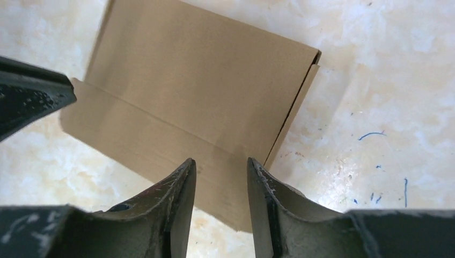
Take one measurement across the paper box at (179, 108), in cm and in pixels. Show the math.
True size: about 13.8 cm
Endpoints: (150, 181), (219, 15)
Apparent size = sqrt((219 - 150)^2 + (181 - 15)^2) = 180 px
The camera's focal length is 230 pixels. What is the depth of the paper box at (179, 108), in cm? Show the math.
Depth = focal length * true size / apparent size = 230 * 13.8 / 180 = 17.6 cm
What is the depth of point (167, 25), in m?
0.182
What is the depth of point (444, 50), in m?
0.178
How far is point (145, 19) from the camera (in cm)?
18.6
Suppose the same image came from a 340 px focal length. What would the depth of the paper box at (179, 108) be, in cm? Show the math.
Depth = focal length * true size / apparent size = 340 * 13.8 / 180 = 26.1 cm
